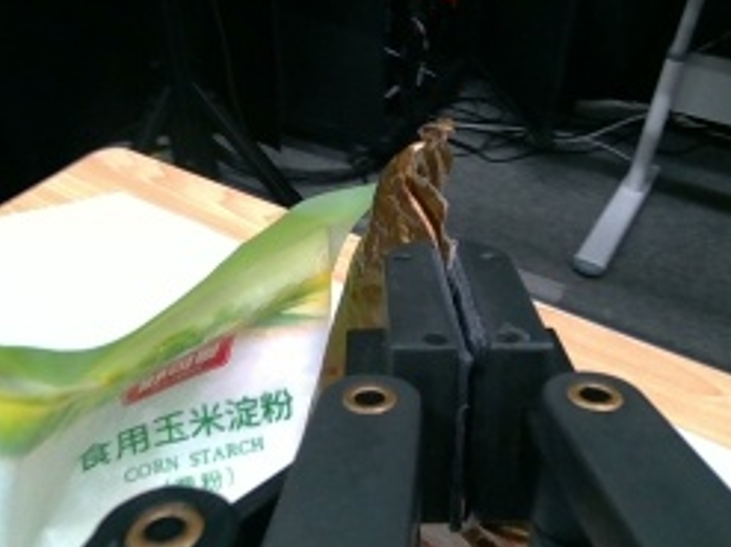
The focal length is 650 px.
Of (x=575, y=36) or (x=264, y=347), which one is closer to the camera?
(x=264, y=347)

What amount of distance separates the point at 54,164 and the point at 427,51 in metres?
1.047

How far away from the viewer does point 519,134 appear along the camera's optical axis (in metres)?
1.872

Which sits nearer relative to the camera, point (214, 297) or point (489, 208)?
point (214, 297)

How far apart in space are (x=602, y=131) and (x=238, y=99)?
1.019 m

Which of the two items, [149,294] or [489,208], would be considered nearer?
[149,294]

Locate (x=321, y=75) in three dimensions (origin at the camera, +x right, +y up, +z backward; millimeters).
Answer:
(-113, 511, -1641)

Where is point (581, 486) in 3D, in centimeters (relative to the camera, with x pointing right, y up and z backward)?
(2.0, -2.0, -6.1)

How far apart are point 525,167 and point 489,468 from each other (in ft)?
5.769

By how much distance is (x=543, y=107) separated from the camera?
1.657m

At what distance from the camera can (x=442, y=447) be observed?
0.081 m

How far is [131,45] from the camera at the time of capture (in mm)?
1382

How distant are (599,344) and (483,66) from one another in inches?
65.66

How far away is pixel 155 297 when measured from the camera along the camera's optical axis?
0.431m

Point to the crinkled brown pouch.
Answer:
(415, 190)

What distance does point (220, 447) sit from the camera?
227 millimetres

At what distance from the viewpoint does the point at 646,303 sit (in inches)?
53.64

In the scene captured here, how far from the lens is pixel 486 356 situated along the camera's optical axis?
0.256ft
